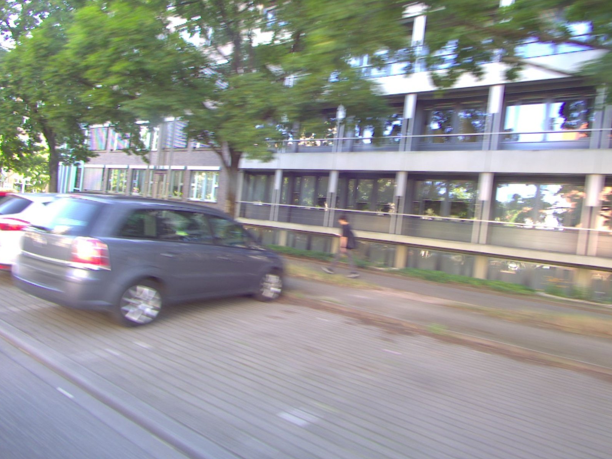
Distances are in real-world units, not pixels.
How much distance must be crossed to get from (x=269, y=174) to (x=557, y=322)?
19276 millimetres

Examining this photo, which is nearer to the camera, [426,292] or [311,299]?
[311,299]

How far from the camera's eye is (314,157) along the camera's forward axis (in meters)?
20.5

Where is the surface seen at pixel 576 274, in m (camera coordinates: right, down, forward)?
(10.61, 1.68, 14.16)

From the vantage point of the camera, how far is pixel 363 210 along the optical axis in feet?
74.4

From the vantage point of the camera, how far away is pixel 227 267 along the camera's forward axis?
6.03 m

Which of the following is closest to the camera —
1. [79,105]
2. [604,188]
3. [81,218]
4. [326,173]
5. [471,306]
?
[81,218]

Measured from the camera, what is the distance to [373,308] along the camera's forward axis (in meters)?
7.03

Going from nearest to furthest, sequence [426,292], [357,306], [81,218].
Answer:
[81,218] < [357,306] < [426,292]

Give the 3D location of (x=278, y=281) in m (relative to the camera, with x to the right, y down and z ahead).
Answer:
(-0.52, 0.96, 7.34)

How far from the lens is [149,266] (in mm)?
4889

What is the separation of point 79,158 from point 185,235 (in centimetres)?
2082

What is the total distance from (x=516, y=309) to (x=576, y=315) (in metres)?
1.28

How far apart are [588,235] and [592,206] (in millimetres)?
1454

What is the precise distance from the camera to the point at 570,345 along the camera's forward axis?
5.59m

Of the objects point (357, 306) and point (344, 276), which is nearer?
point (357, 306)

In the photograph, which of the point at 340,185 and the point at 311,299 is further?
the point at 340,185

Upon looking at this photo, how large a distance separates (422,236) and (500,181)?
4139 millimetres

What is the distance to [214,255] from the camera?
5.83m

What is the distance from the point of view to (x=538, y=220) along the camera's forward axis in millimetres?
15192

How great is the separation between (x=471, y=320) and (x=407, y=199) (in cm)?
1227

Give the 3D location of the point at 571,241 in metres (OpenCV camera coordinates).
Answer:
(10.61, 0.46, 14.51)

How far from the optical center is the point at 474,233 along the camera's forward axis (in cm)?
1660
